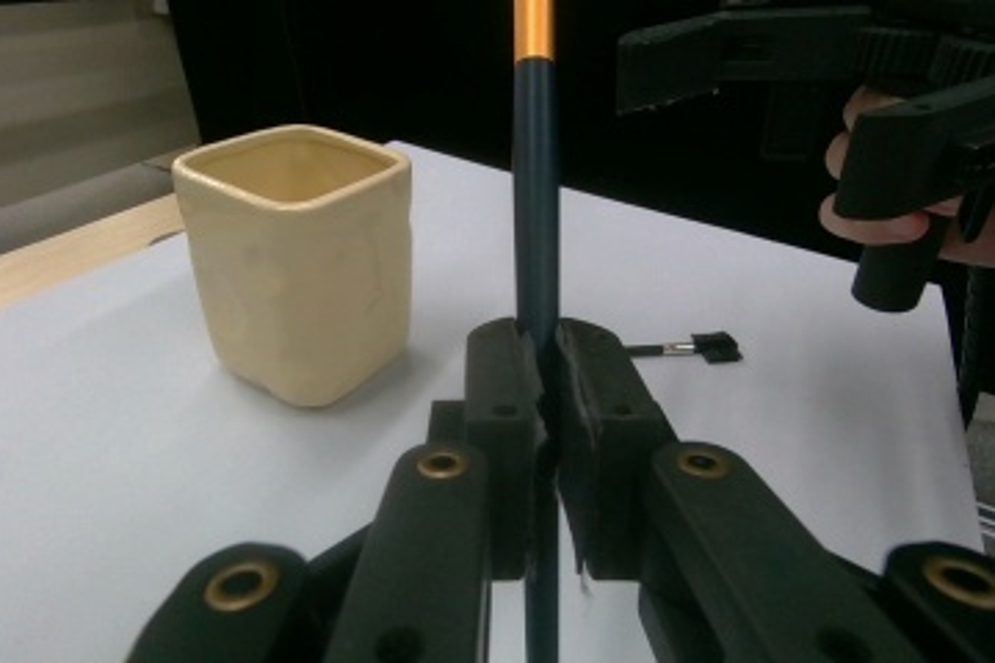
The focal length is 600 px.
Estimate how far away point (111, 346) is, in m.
0.320
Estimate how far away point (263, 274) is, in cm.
24.6
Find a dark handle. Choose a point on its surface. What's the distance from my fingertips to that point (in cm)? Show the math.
Where the fingertips would meet: at (532, 372), depth ≈ 11.4 cm
Dark handle: at (894, 269), depth ≈ 22.2 cm
Ahead = object depth − fingertip depth = 22.2 − 11.4 = 10.8 cm
Right of the fingertips ≈ 14.4 cm
Down from the fingertips ≈ -3.1 cm
Total distance = √(ahead² + right² + down²) = √(10.8² + 14.4² + (-3.1)²) = 18.3 cm
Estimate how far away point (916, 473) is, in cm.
29.0
